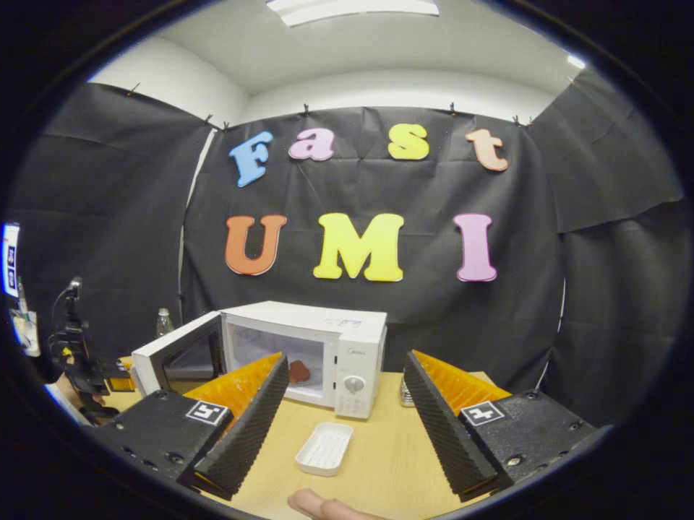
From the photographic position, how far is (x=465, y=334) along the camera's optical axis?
0.794 m

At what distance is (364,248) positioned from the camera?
36.82 inches

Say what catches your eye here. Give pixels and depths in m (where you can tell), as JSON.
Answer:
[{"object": "little tray", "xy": [324, 448]}, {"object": "food", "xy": [299, 371], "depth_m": 0.576}, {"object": "microwave", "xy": [337, 339], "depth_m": 0.466}, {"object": "table", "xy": [381, 462]}]

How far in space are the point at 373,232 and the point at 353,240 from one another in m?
0.092

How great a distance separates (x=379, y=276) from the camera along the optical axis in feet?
2.957

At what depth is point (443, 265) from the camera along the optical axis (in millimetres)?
848

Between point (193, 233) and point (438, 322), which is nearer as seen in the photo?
point (438, 322)

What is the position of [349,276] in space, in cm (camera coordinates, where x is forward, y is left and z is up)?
(92.8, -1.0, -7.7)

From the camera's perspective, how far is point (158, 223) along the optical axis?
90.4 cm

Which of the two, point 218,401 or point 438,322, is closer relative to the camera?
point 218,401

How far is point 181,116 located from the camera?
0.881 m

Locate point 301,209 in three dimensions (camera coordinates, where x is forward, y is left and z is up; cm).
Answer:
(100.4, 20.5, 26.0)

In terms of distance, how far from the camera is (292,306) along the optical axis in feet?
2.421

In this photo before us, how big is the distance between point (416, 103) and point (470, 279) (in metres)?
1.175

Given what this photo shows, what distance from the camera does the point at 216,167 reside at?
109.5cm

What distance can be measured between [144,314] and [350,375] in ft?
3.588

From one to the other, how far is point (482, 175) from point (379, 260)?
653 millimetres

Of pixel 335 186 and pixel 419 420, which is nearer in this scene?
pixel 419 420
